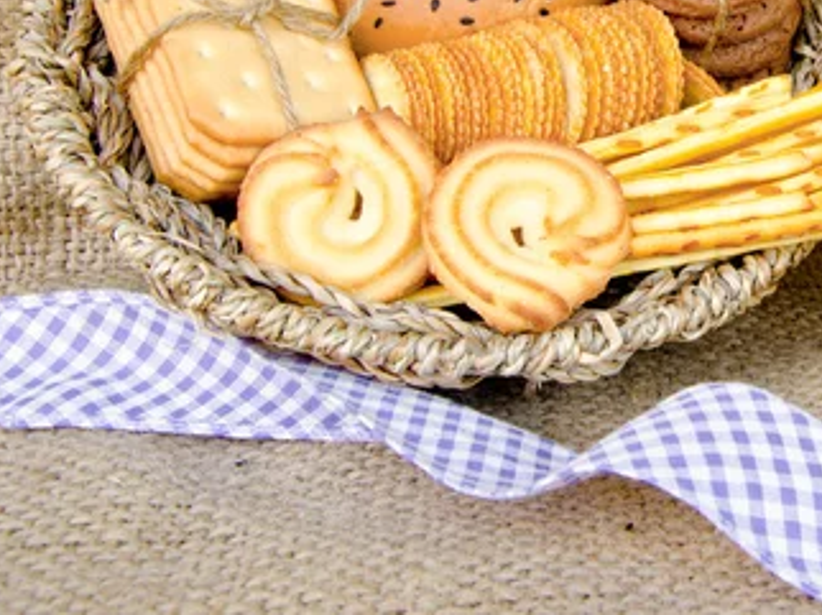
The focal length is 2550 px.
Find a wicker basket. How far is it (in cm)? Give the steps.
Pixel: (202, 238)
Opposite edges: (26, 31), (807, 246)
Size in the image = √((807 - 26)² + (246 - 31)²) = 810 px
Physical size ≈ 19.4 cm
Distance from the camera = focal length · physical size / size in the image = 2550 · 19.4 / 810 = 61.1 cm
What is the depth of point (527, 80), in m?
0.626
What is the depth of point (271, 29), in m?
0.626
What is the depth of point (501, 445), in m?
0.585
